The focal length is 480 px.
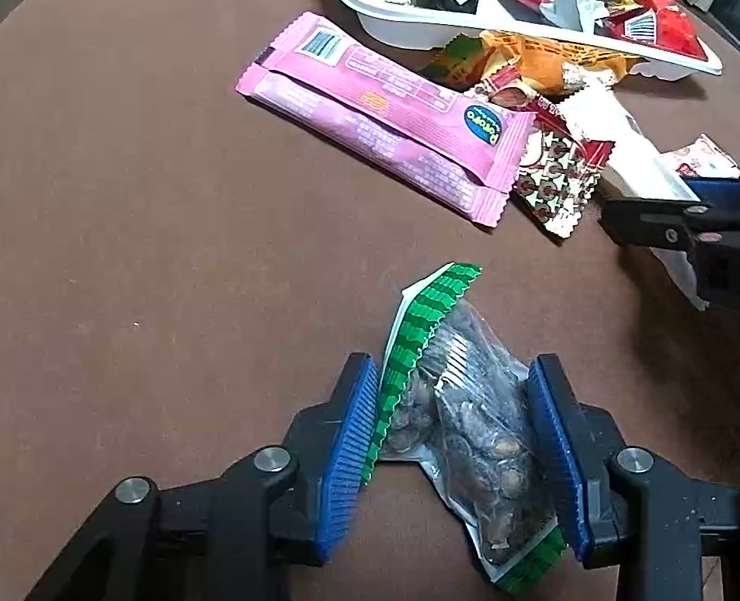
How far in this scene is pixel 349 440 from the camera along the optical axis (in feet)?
0.300

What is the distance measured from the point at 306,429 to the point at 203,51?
0.660 ft

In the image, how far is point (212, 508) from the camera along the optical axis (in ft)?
0.228

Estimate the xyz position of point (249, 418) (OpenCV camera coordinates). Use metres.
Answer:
(-0.035, 0.034, 0.134)

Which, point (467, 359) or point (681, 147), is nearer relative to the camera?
point (467, 359)

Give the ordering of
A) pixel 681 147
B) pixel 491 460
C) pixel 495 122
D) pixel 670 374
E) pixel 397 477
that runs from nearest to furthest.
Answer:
pixel 491 460 → pixel 397 477 → pixel 670 374 → pixel 495 122 → pixel 681 147

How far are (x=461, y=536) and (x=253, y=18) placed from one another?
0.261m

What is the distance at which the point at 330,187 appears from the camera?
0.586ft

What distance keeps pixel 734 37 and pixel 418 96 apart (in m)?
2.820

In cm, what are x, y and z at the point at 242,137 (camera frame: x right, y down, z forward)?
(-5.4, -6.4, 18.5)

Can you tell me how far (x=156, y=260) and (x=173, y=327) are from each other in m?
0.026

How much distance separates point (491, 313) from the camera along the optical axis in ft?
0.529

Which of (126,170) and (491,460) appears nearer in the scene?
(491,460)

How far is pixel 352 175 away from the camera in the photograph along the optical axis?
183 mm

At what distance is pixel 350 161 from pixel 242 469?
0.137 metres

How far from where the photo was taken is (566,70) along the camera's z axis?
20.8cm

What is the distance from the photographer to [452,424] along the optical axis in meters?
0.114

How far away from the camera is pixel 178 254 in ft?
0.512

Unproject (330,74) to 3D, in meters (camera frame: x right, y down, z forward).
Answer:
(-0.019, -0.094, 0.188)

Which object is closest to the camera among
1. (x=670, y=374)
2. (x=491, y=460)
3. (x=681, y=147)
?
(x=491, y=460)

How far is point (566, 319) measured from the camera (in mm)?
164

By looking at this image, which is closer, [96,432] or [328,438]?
[328,438]

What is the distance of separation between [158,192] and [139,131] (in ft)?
0.123
